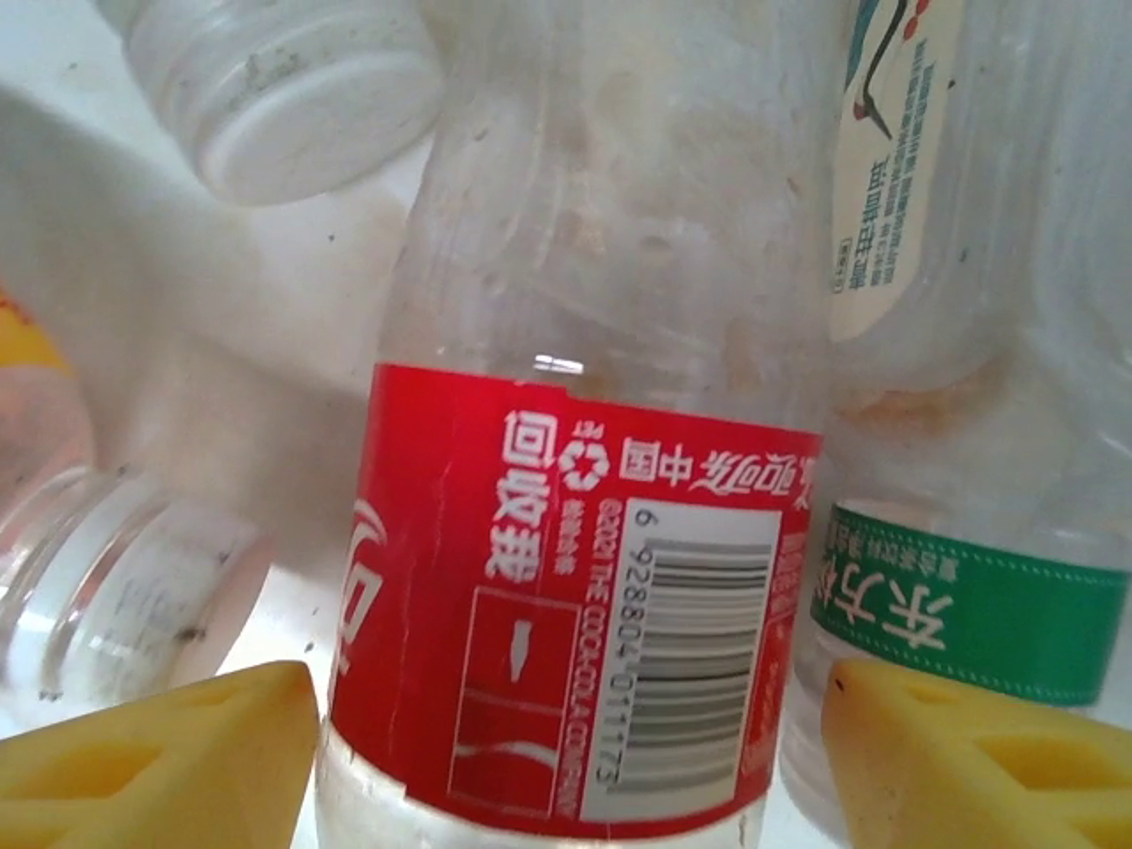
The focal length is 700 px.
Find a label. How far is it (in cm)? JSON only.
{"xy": [575, 570], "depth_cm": 7.0}
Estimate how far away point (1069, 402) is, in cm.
13.7
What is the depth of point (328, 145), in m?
0.10
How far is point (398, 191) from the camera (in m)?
0.13
